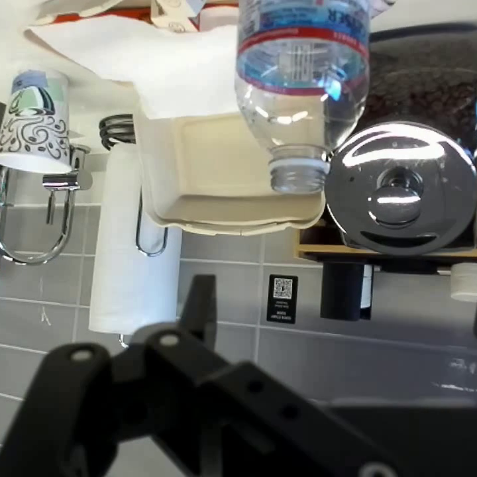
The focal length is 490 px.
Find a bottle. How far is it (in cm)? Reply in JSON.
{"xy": [301, 65], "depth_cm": 20.4}
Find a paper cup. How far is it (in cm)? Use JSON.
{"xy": [33, 144], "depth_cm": 55.2}
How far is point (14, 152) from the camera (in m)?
0.549
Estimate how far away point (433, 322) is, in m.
0.665
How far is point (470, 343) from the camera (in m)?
0.643
